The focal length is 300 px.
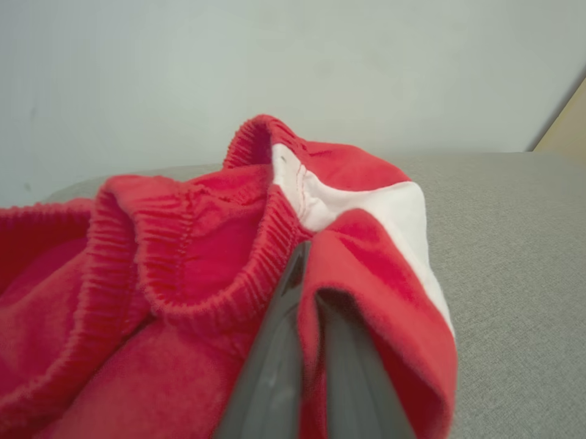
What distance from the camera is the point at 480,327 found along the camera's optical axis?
0.18 metres

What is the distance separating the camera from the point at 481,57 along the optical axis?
46.3 cm

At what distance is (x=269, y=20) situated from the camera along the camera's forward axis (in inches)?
14.64

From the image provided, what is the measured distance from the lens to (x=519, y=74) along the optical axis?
50.1cm

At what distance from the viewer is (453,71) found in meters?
0.47

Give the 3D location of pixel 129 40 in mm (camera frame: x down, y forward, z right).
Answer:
(-186, 339, -169)

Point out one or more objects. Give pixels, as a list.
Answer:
- seat (544, 293)
- clothing (178, 274)

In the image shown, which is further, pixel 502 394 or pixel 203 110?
pixel 203 110

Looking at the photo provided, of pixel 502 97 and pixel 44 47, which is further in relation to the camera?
pixel 502 97

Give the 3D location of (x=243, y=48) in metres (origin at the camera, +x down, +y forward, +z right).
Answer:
(-0.207, 0.384, -0.058)

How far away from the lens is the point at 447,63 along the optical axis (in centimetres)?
45.9

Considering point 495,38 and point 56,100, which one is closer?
point 56,100

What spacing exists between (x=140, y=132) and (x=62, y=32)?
4.70 inches

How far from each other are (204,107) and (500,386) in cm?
42.6

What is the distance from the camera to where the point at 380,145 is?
0.53 meters

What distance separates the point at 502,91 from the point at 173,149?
0.57 metres

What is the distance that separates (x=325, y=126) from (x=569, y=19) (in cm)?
44.5

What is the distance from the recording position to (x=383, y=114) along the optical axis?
1.632 ft
